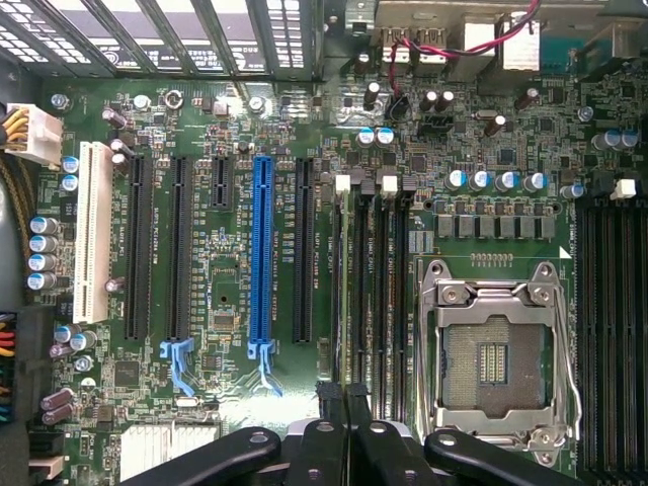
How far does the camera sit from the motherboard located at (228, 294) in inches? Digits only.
7.9

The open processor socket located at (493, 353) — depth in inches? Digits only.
7.9

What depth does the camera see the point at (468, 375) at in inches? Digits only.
7.8

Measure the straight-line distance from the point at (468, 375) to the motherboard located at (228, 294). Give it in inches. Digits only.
5.0

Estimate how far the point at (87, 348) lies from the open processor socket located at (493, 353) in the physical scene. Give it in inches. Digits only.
8.0

